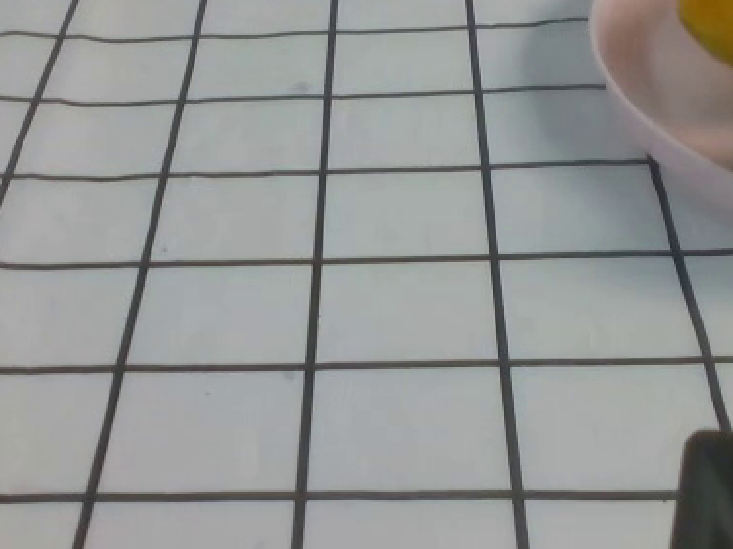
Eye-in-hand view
- In terms of distance from the camera, does the spot at (198,530) exceed the spot at (122,151)? Answer yes or no.
- No.
- Identify the one closer to the camera: the spot at (593,467) or the spot at (210,84).
- The spot at (593,467).
- Range to the spot at (352,442)?
- About 277 mm.
- Quick check: how far is the spot at (593,467) from the spot at (122,151)?
- About 181 mm.
